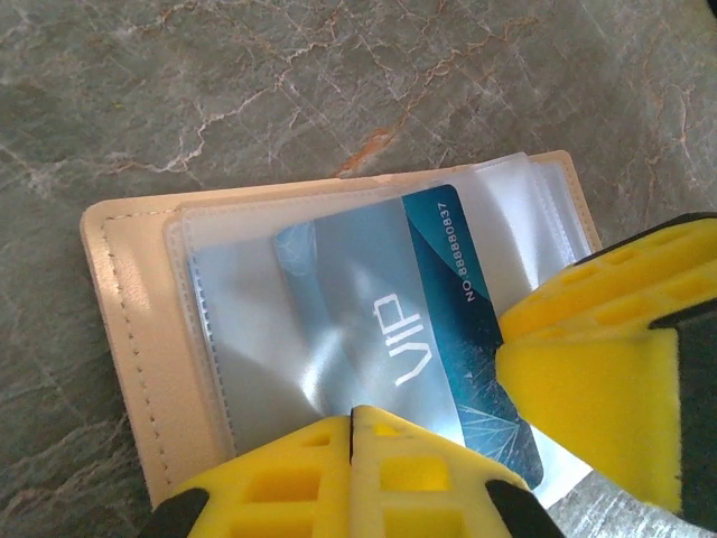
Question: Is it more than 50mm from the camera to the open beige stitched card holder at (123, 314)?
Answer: Yep.

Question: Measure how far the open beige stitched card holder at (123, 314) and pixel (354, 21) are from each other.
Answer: 108mm.

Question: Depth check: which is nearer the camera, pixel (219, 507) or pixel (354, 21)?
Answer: Pixel (219, 507).

